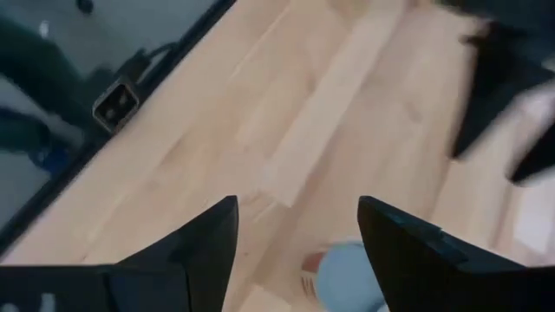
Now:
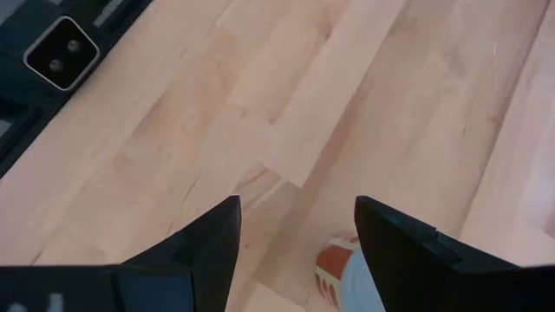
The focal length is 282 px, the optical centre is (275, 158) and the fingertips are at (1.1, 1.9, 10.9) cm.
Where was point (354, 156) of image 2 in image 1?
[332, 184]
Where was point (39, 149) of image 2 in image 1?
[89, 175]
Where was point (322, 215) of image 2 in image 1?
[306, 229]
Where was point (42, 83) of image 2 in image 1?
[99, 127]
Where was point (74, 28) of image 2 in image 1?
[125, 88]
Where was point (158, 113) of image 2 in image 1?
[179, 148]
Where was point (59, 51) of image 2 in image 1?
[113, 104]
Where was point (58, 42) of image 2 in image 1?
[114, 98]
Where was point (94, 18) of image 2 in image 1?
[136, 79]
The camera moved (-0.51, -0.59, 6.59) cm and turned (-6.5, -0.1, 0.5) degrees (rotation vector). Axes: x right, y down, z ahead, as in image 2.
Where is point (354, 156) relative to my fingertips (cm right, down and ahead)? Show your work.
Match in image 1: (332, 184)
Lens distortion: small
Corrected for the turn = (332, 184) rotated by (6.5, 0.1, -0.5) degrees = (332, 151)
Shift in x = 332 - 354 = -22 px
Pixels from centre = 332 - 275 = 57 px
Depth = (focal length × move right - pixels from centre × move ahead) / shift = (282 × (-0.51) - 57 × 6.59) / (-22) = (-143.82 - 375.63) / (-22) = -519.45 / (-22) = 23.6 cm
Right of the camera = (x - centre x) × depth / focal length = (354 - 275) × 23.6 / 282 = 6.6 cm
Down from the camera = (y - centre y) × depth / focal length = (156 - 158) × 23.6 / 282 = -0.2 cm
Offset = (right, down, depth) - fingertips = (6.6, -0.2, 23.6) - (1.1, 1.9, 10.9) = (5.5, -2.1, 12.7) cm
Between the fingers? no
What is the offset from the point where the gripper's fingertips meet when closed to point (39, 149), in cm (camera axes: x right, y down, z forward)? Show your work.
Match in image 1: (89, 175)
Lens distortion: small
Corrected for the turn = (89, 175) rotated by (6.5, 0.1, -0.5) degrees = (90, 145)
Shift in x = 90 - 39 = 51 px
Pixels from centre = 90 - 275 = -185 px
Depth = (focal length × move right - pixels from centre × move ahead) / shift = (282 × (-0.51) - (-185) × 6.59) / 51 = (-143.82 - (-1219.15)) / 51 = 1075.33 / 51 = 21.1 cm
Right of the camera ≈ -17.9 cm
Down from the camera ≈ -0.7 cm
Offset = (right, down, depth) - fingertips = (-17.9, -0.7, 21.1) - (1.1, 1.9, 10.9) = (-19.0, -2.6, 10.2) cm
Between the fingers? no
